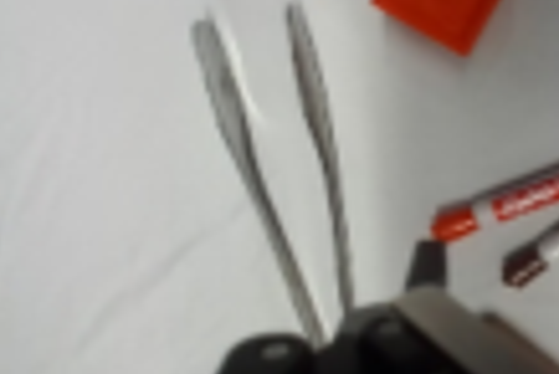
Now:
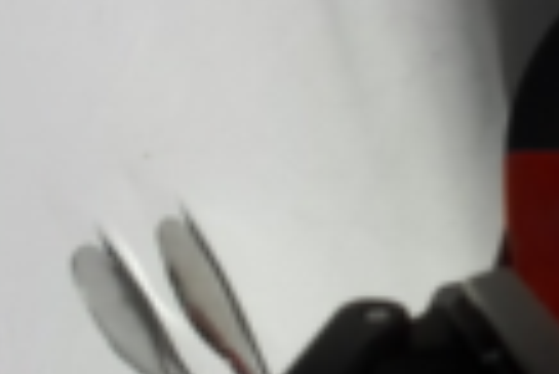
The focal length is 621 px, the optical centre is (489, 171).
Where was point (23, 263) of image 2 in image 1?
[121, 41]
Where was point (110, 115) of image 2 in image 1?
out of view
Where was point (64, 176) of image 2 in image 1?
out of view
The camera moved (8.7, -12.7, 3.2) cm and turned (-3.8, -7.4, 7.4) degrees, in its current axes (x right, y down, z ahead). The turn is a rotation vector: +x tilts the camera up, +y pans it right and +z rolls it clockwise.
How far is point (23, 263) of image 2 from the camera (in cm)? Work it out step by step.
Match in image 1: (121, 41)
Lens distortion: small
With the camera's turn undone = (121, 41) rotated by (3.8, 7.4, -7.4) degrees = (203, 49)
Shift in y = 49 - 263 = -214 px
Pixels from centre = 49 - 171 = -122 px
Depth = (focal length * move down - pixels from centre * move ahead) / shift = (621 * (-12.7) - (-122) * 3.2) / (-214) = (-7886.7 - (-390.4)) / (-214) = -7496.3 / (-214) = 35.0 cm
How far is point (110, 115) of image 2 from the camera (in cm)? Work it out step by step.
Match in image 1: out of view, so can't triangulate
Depth by eye ~ 31.5 cm
